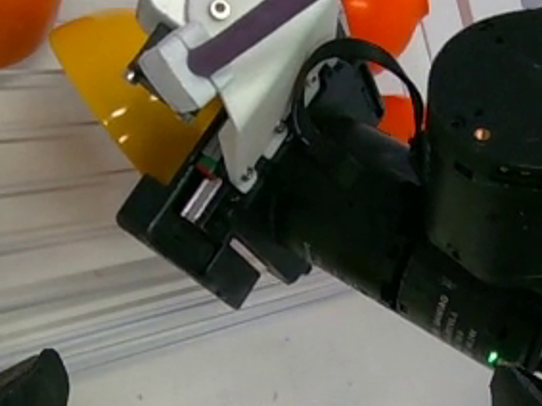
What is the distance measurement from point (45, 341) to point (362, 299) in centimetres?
25.7

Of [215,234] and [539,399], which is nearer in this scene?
[539,399]

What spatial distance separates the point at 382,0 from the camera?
507mm

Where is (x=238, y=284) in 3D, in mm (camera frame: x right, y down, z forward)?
(-14, 36, 327)

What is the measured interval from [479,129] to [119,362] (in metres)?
0.304

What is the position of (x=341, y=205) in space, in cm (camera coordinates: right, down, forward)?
(2.5, 0.1, 26.2)

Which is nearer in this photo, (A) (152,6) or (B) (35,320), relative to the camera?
(A) (152,6)

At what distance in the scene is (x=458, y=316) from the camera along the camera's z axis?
0.243 meters

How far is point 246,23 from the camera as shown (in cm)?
20.7

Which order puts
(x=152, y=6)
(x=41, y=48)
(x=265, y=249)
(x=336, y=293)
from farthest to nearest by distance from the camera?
(x=336, y=293) > (x=41, y=48) > (x=265, y=249) > (x=152, y=6)

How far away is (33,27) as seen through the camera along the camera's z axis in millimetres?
388

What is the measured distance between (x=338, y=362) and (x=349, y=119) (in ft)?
0.990

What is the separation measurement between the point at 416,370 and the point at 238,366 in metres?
0.183

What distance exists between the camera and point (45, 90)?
442mm

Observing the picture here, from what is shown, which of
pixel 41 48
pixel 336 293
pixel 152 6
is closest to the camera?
pixel 152 6

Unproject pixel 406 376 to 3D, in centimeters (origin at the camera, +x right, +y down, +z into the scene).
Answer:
(10.9, 13.9, 58.7)

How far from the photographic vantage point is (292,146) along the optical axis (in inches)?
10.66

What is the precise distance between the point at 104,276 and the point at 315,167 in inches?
8.27

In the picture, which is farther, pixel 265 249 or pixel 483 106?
pixel 265 249

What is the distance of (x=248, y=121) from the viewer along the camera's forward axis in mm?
233

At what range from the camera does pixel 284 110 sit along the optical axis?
24.8 cm

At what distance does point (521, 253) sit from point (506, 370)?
74mm

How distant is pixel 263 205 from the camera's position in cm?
27.3
